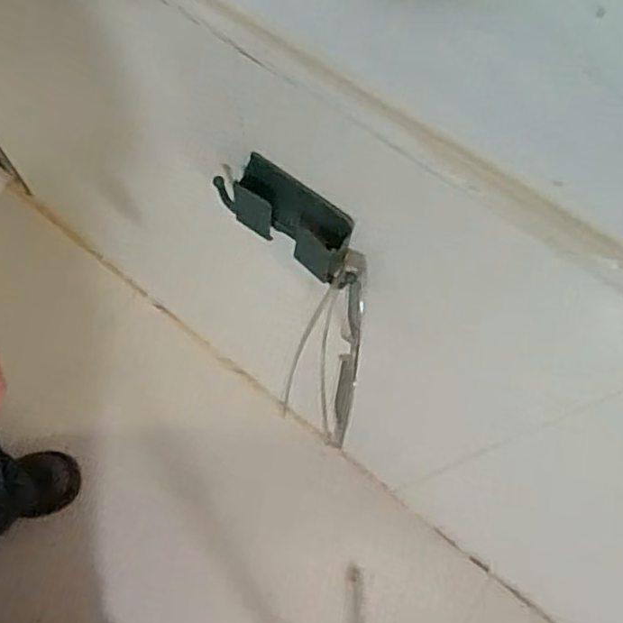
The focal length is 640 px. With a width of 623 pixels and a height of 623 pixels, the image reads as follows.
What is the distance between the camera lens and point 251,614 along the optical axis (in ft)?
3.560

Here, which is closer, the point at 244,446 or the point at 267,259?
the point at 267,259

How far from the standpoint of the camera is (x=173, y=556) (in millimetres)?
1101

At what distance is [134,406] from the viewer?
3.777ft

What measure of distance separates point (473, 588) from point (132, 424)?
2.031ft

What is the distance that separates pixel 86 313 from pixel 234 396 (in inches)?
12.67

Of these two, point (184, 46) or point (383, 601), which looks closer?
point (184, 46)

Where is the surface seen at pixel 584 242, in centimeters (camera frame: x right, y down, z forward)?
(13.7, -3.7, 32.7)

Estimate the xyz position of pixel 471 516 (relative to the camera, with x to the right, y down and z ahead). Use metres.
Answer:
(0.262, 0.330, 1.143)

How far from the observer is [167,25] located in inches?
15.64

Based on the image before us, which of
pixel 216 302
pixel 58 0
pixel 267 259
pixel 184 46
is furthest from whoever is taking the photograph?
pixel 216 302

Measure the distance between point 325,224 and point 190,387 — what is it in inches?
29.82

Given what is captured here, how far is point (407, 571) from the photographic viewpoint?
3.638 ft

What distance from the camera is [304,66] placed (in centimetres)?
35.0

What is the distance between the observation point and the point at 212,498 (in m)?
1.128

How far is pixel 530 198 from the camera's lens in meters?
0.329

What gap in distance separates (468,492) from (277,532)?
1.072ft

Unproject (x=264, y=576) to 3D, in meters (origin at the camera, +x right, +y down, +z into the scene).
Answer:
(-0.079, 0.417, 1.107)

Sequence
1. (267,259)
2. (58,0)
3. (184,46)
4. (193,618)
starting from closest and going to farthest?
(184,46) < (58,0) < (267,259) < (193,618)

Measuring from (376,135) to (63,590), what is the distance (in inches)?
38.34

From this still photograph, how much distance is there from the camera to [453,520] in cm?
113.8

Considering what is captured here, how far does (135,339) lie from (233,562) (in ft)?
1.348

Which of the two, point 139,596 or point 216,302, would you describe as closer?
point 139,596
